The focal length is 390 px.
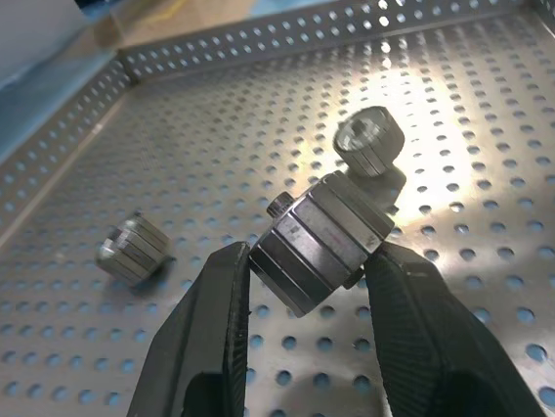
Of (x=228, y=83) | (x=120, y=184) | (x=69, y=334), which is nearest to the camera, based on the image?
(x=69, y=334)

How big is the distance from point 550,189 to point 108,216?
243 mm

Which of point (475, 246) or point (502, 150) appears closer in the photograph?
point (475, 246)

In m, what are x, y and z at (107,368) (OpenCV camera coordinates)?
(-0.073, 0.069, 0.161)

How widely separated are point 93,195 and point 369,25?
0.27m

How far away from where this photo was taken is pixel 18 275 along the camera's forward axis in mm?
221

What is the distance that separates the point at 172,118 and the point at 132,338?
0.21 meters

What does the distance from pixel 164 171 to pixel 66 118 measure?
5.32 inches

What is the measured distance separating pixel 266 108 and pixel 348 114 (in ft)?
0.22

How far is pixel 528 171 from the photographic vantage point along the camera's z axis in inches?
7.37

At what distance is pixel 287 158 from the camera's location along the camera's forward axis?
24.5 cm

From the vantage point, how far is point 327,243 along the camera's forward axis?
0.10 m

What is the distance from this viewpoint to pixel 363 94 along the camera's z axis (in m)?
0.28

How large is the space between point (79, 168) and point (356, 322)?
0.26 m

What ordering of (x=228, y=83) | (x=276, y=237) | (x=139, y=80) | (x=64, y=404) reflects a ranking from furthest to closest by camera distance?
1. (x=139, y=80)
2. (x=228, y=83)
3. (x=64, y=404)
4. (x=276, y=237)

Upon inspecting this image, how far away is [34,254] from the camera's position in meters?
0.23

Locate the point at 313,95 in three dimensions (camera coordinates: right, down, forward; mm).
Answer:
(27, -87, 297)

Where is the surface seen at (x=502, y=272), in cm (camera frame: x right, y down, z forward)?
(8.9, 2.5, 15.2)

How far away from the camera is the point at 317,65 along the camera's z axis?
33.1 cm

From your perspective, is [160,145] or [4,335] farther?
[160,145]

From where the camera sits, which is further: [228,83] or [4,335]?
[228,83]

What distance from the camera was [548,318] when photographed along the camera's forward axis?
0.14m

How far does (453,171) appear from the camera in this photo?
0.655ft
